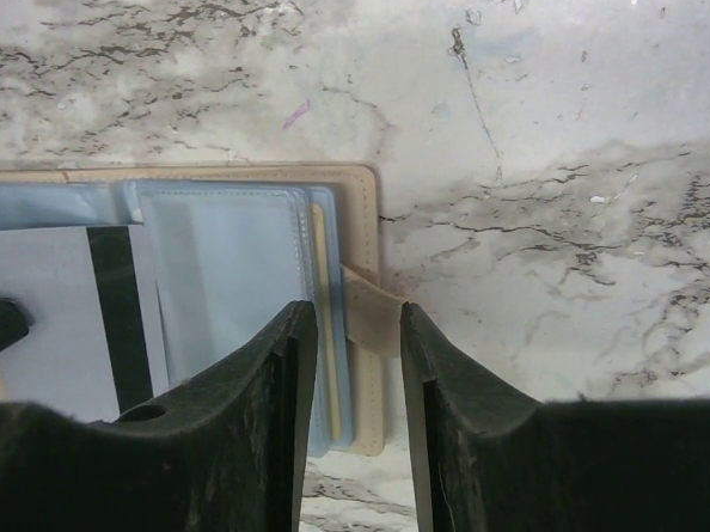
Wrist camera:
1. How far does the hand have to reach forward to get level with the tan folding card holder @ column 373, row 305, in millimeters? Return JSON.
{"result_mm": 12}
